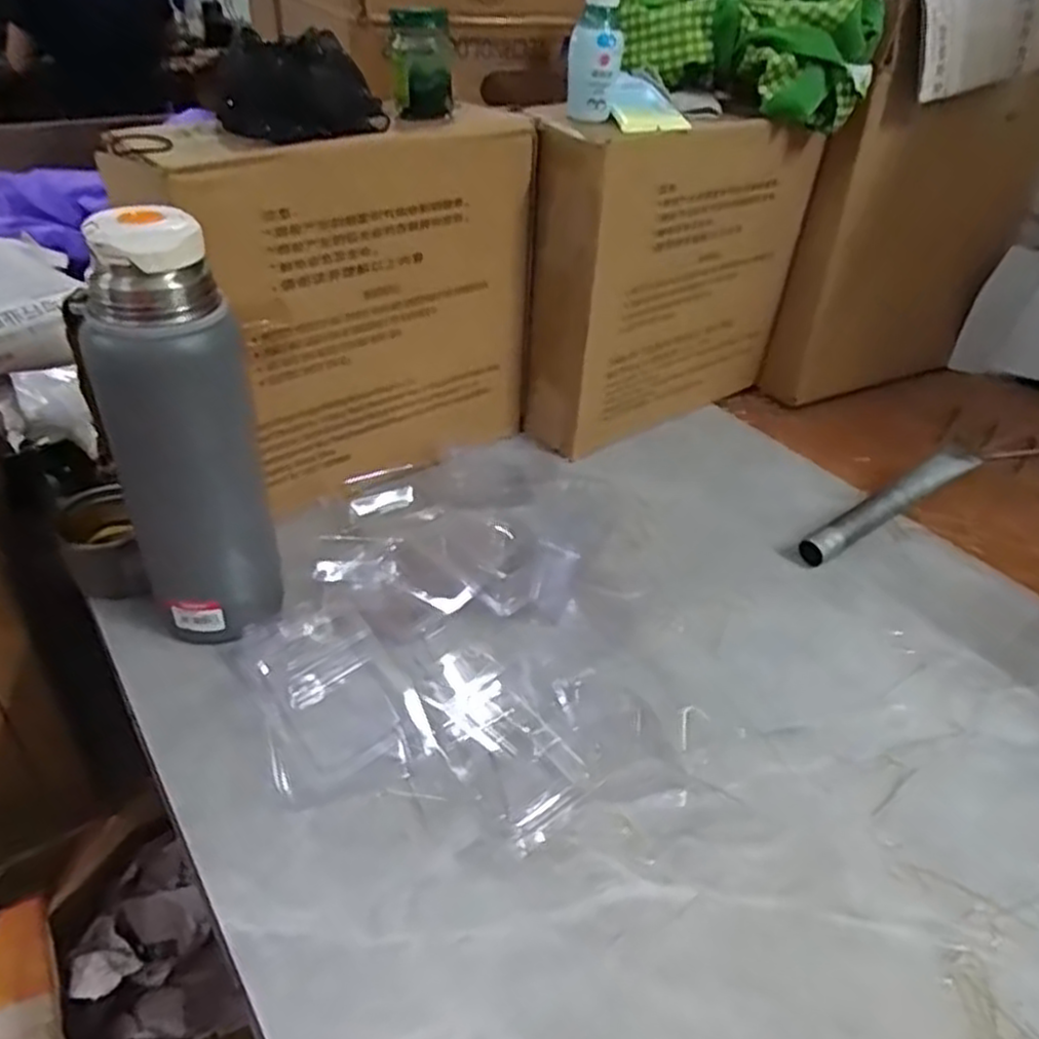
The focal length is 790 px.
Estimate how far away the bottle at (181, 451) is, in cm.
46.3
